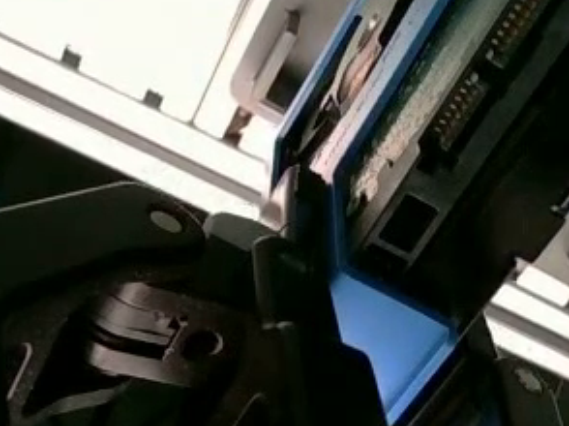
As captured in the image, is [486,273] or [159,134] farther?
[159,134]

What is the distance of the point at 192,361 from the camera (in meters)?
0.109

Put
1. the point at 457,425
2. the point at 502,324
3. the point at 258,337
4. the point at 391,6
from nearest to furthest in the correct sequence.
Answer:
1. the point at 258,337
2. the point at 457,425
3. the point at 391,6
4. the point at 502,324

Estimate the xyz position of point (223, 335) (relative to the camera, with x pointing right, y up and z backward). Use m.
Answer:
(-0.009, -0.018, -0.111)

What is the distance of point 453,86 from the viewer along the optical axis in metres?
0.121

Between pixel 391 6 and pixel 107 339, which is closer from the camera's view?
pixel 107 339

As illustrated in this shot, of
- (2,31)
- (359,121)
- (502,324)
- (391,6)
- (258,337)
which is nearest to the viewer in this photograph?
(258,337)

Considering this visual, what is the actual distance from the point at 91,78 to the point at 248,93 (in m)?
0.073

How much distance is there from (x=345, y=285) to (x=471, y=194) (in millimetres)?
25

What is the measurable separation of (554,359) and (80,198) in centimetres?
36.3

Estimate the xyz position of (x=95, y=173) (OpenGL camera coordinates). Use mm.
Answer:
(-309, 62, -1288)

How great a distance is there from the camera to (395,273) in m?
0.130

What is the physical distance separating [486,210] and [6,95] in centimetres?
29.4

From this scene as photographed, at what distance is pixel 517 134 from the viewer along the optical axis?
11.8cm

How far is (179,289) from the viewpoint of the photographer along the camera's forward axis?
108 millimetres

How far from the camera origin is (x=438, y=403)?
130mm

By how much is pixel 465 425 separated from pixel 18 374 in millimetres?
71

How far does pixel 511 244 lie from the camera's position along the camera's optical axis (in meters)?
0.124

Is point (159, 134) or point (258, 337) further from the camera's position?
point (159, 134)

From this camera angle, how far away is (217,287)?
11.3 centimetres

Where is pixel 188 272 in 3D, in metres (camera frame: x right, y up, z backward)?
(-0.014, -0.009, -0.110)

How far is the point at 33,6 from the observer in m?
0.350

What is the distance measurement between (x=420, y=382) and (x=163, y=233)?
53mm
